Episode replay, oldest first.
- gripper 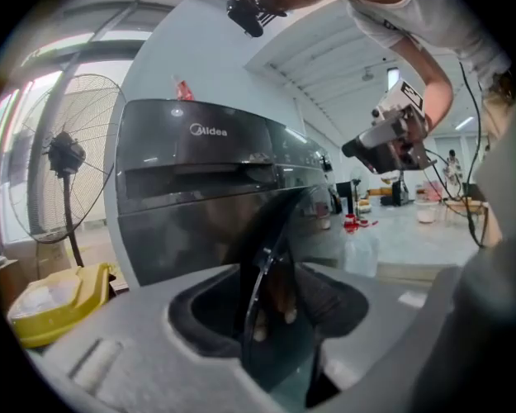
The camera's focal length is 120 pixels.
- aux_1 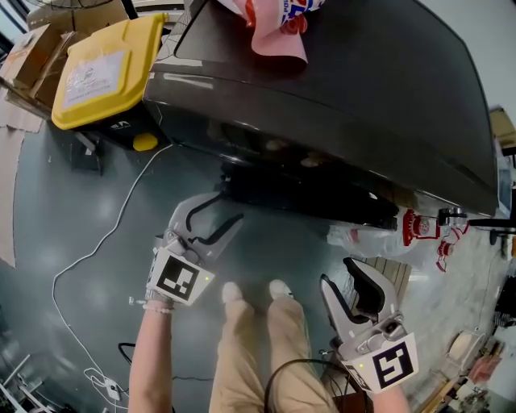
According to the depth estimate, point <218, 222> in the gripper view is 12.5 centimetres from the camera.
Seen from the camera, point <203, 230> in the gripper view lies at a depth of 11.8 centimetres.
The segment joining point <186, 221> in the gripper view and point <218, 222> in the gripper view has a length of 3.2 centimetres.
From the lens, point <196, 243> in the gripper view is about 11.4 centimetres away.
